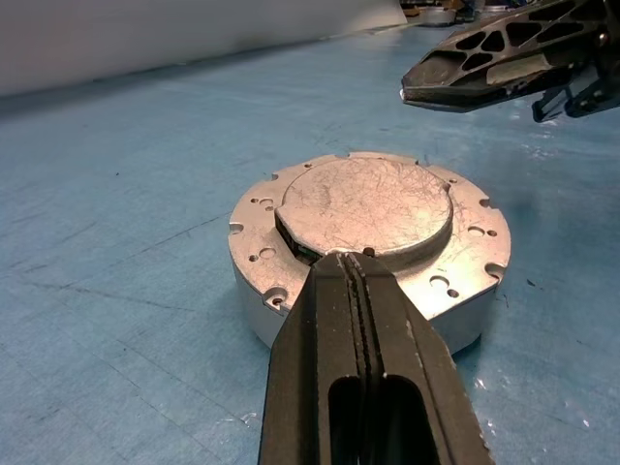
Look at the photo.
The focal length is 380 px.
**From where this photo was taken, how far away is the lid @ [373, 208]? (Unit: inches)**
around 5.1 inches

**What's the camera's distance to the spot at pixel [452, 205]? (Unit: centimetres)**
around 13.9 centimetres

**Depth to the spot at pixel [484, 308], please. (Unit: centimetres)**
around 11.5 centimetres

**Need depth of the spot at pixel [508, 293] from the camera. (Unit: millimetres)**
around 154 millimetres

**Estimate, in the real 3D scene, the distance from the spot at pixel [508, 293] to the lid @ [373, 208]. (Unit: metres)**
around 0.073 metres

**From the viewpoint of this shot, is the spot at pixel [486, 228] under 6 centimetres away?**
no

